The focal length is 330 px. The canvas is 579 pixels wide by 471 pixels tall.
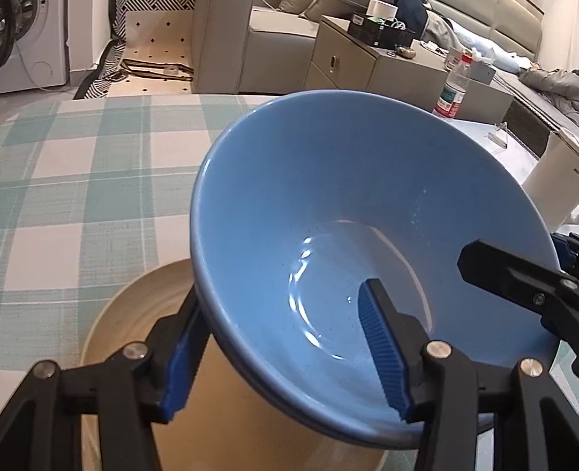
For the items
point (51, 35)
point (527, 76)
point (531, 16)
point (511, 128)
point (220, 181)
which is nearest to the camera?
point (220, 181)

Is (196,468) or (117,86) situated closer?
(196,468)

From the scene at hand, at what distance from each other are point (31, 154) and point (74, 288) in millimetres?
215

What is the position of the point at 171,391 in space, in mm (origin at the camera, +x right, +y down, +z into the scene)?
(-29, 39, 72)

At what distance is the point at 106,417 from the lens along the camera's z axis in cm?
5.5

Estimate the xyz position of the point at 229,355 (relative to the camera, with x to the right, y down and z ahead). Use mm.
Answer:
(-16, 33, 84)

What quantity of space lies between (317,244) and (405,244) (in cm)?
5.4

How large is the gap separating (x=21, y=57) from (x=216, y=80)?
3.273ft

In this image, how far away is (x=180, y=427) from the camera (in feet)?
0.564

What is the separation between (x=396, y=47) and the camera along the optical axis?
2.684 ft

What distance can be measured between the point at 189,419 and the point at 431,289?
6.60 inches

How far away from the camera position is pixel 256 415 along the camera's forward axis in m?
0.192

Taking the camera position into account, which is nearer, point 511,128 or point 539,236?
point 539,236

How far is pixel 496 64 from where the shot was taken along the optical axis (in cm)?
177.2

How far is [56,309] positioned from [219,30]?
1.249 meters

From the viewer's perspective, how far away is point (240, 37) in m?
1.148

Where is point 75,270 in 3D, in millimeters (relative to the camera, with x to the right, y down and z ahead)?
(-182, 35, 237)

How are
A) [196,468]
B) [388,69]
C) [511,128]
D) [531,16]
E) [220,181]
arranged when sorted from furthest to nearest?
[531,16] → [511,128] → [388,69] → [196,468] → [220,181]

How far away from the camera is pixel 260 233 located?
15.1 cm

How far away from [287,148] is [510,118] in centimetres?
175.9

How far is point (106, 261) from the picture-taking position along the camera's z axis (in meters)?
0.253

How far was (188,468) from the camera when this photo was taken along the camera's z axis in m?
0.156

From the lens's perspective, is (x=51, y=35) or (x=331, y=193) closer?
(x=331, y=193)
